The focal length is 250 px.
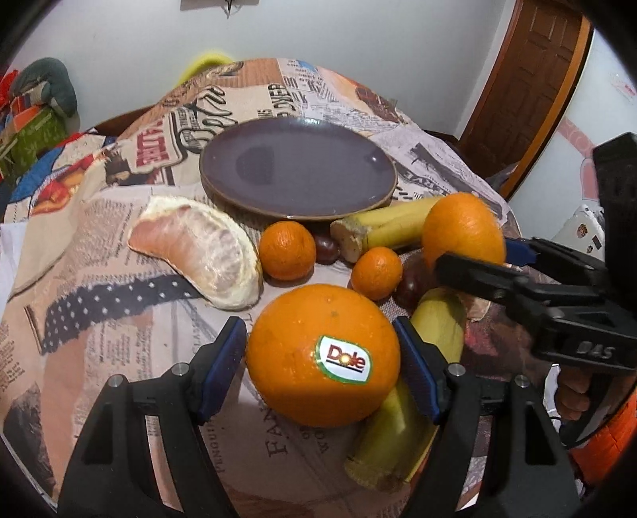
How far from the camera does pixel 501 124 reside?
4.512 feet

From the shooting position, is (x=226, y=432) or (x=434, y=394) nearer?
(x=434, y=394)

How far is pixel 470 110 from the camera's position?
1.627 m

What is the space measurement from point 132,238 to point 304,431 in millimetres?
169

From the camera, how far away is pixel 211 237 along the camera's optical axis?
0.473 ft

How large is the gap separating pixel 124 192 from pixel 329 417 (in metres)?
0.234

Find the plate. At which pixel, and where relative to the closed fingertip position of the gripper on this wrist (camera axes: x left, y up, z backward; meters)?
(382,167), offset (-0.066, 0.127, -0.107)

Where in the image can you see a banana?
[411, 409]

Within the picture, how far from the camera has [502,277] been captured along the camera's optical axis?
9.0 cm

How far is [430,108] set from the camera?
64.71 inches

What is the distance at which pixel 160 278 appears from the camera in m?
0.132

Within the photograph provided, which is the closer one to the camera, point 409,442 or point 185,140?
point 409,442

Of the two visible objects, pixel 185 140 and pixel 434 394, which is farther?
pixel 185 140

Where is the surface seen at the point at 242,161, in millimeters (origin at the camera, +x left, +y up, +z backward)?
(75, 94, -219)

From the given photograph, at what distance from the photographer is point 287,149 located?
249 mm

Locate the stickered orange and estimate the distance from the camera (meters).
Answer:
(303,355), 0.078 meters

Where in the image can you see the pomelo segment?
(199,251)

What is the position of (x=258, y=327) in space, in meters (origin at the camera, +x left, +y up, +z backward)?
(0.024, -0.028, -0.094)

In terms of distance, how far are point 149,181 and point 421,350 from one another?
24.4cm

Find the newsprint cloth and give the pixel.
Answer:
(100, 247)

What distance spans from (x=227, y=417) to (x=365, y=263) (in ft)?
0.367

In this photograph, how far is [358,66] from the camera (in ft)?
4.009
